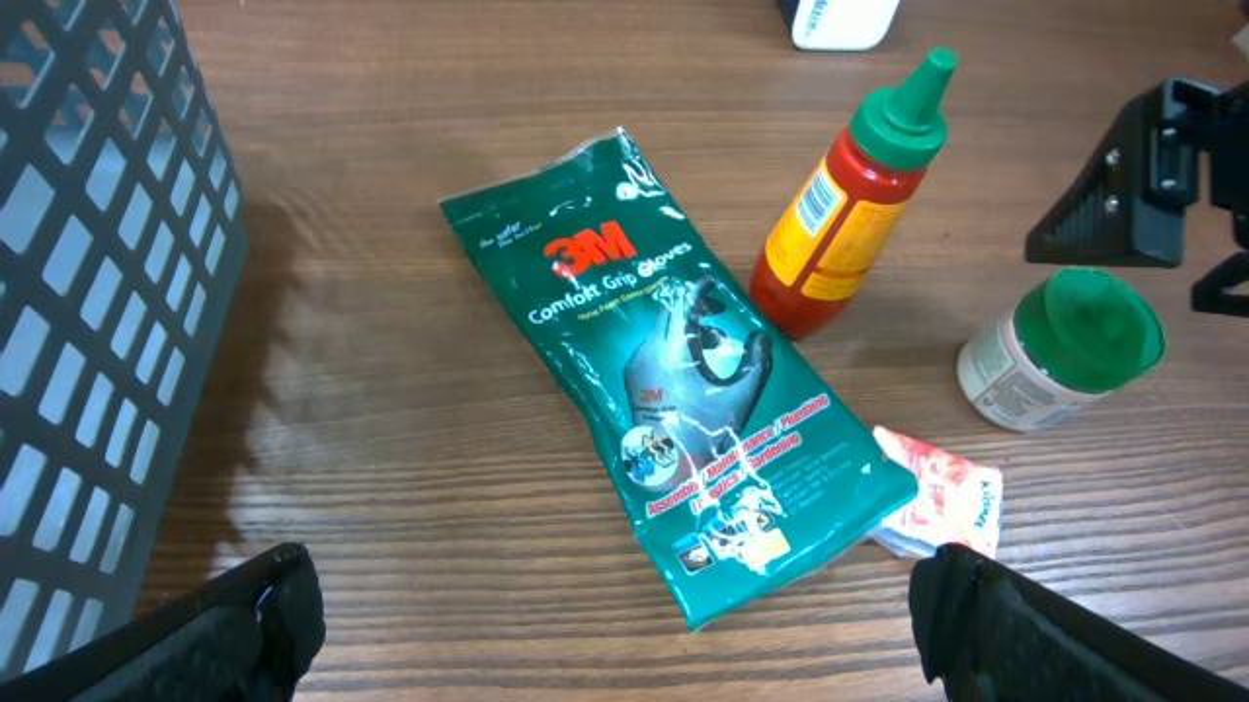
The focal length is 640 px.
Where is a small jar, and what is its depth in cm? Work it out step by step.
Location: (1074, 344)
Endpoints: (1023, 298), (1092, 402)
Apparent span = √((1092 − 1023)² + (402 − 298)²) = 125 px
Physical span ≈ 6.4 cm
Depth = focal length × physical span ÷ apparent span = 640 × 6.4 ÷ 125 = 32.8 cm
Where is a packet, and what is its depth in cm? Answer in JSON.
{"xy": [756, 478], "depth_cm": 31.9}
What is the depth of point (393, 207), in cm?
41.1
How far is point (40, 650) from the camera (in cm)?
21.1
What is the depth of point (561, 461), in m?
0.342
